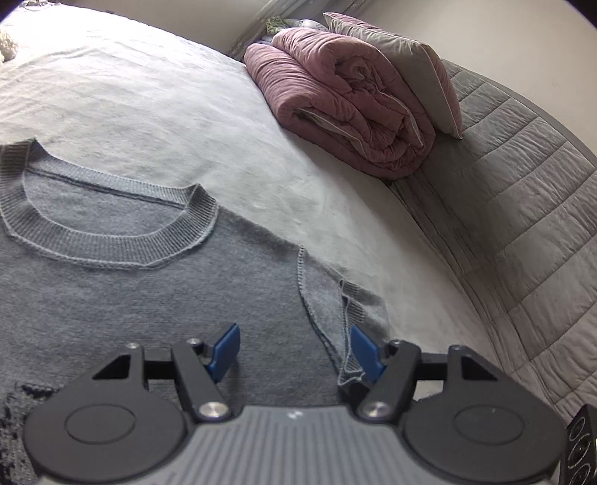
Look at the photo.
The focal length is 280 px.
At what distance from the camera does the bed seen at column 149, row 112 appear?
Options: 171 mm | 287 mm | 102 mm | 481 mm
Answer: 287 mm
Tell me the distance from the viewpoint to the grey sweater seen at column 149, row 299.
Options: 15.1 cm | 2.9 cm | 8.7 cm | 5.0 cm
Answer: 15.1 cm
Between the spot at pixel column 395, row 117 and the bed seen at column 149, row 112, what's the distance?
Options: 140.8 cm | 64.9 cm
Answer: 64.9 cm
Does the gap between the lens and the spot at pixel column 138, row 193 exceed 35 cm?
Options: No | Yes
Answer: No
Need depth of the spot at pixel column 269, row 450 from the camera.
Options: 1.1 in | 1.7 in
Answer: 1.7 in
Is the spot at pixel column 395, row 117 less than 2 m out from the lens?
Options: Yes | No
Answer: Yes
